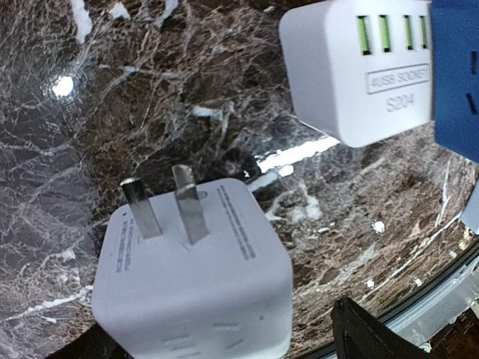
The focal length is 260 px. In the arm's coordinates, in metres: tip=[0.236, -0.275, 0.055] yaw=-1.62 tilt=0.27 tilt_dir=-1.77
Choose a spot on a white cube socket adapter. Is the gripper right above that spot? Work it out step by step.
White cube socket adapter: at (358, 54)
Where the gripper would land: (218, 256)
Error right in the image ≈ 0.039 m
Error up in the image ≈ 0.093 m
Image right, in the arm's axes = (cos(yaw), sin(yaw)) = (cos(-1.62), sin(-1.62)) = (-0.049, -0.999)
Image up, in the arm's axes = (-sin(yaw), cos(yaw)) = (0.999, -0.049)
Move = error right × image right + error up × image up = 0.039 × (-0.049, -0.999) + 0.093 × (0.999, -0.049) = (0.091, -0.044) m
New position = tip + move = (0.236, -0.275) + (0.091, -0.044) = (0.327, -0.319) m
Distance to move = √(0.091² + (-0.044)²) = 0.101 m
Lined up (within 0.02 m)? 0.101 ≥ 0.02, so no
